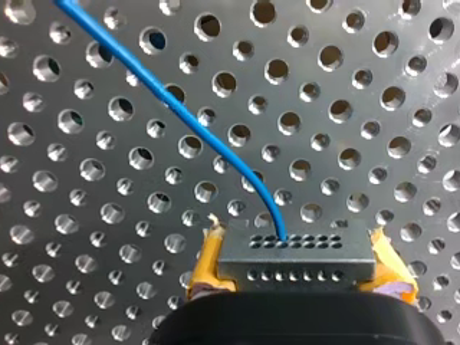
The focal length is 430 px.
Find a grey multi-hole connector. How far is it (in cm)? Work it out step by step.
Pixel: (324, 260)
Opposite edges: (220, 255), (373, 255)
Size in the image = 373 - 220 = 153 px
Physical size ≈ 4.0 cm
Distance from the camera = focal length × physical size / size in the image = 430 × 4.0 / 153 = 11.2 cm
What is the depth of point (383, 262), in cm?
11.6
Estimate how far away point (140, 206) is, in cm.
17.9
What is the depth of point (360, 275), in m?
0.11
